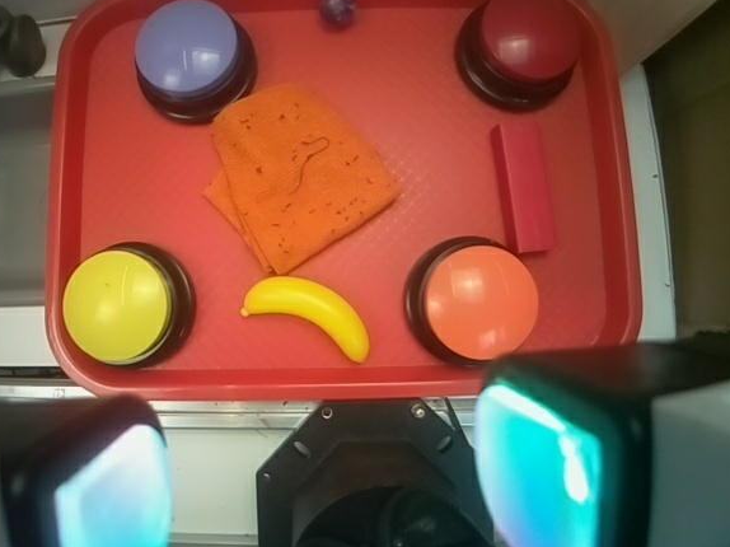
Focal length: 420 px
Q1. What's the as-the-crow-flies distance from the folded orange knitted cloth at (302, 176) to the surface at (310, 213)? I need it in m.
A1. Just about 0.027 m.

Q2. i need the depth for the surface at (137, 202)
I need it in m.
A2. Roughly 0.286 m from the viewpoint.

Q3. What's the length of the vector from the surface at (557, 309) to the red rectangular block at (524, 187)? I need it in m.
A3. It comes to 0.090 m.

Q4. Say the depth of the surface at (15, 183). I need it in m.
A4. Estimated at 0.289 m.

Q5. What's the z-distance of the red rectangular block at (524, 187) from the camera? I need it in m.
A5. About 0.302 m.

